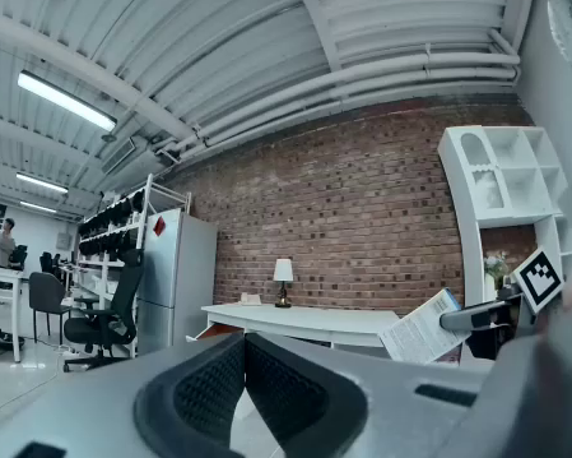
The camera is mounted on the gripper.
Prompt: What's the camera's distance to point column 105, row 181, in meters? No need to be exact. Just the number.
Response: 2.83

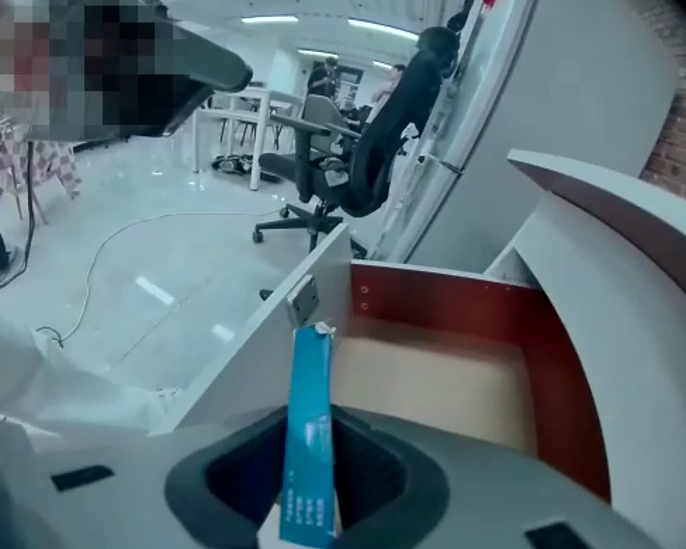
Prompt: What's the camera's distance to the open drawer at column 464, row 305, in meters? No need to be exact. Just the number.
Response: 0.27

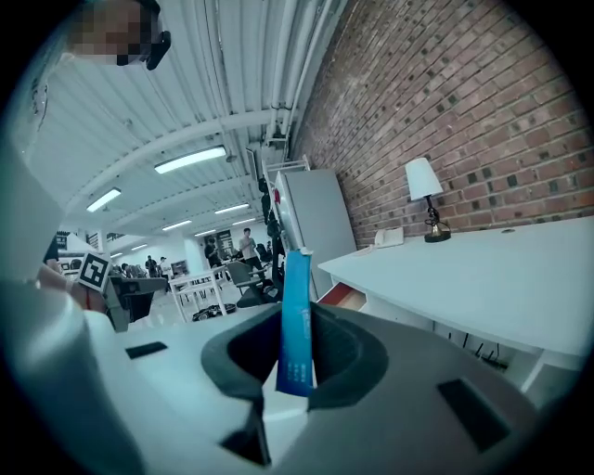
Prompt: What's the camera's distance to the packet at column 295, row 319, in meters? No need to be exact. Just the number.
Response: 0.09

